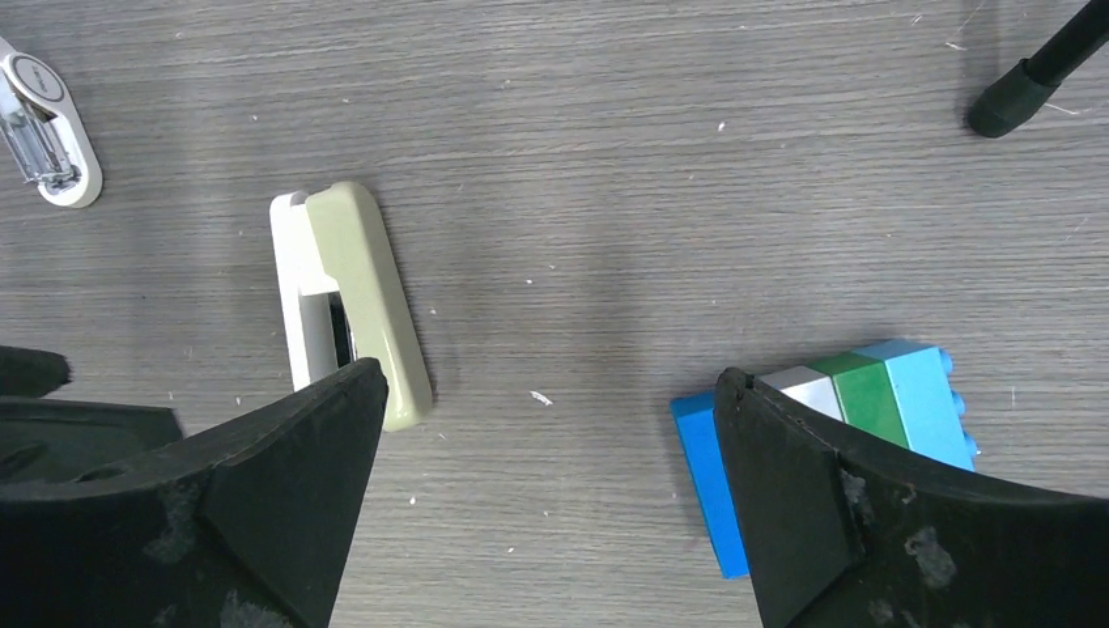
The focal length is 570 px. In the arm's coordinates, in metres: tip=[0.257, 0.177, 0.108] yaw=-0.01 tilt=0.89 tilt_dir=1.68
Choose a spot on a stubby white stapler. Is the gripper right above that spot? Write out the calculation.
Stubby white stapler: pixel (344, 304)
Spot straight below the gripper: (583, 355)
Gap right in the image ≈ -0.093 m
Gap up in the image ≈ 0.021 m
Image right, in the arm's axes = (cos(yaw), sin(yaw)) = (cos(-0.01), sin(-0.01)) = (1.000, -0.010)
Image up, in the arm's axes = (-sin(yaw), cos(yaw)) = (0.010, 1.000)
Move = gap right * image right + gap up * image up = -0.093 * (1.000, -0.010) + 0.021 * (0.010, 1.000) = (-0.093, 0.022) m
Goal = tip + move = (0.257, 0.177) + (-0.093, 0.022) = (0.164, 0.199) m
Length of the move = sqrt((-0.093)^2 + 0.022^2) = 0.096 m
Lined up (within 0.02 m)? 0.096 >= 0.02, so no
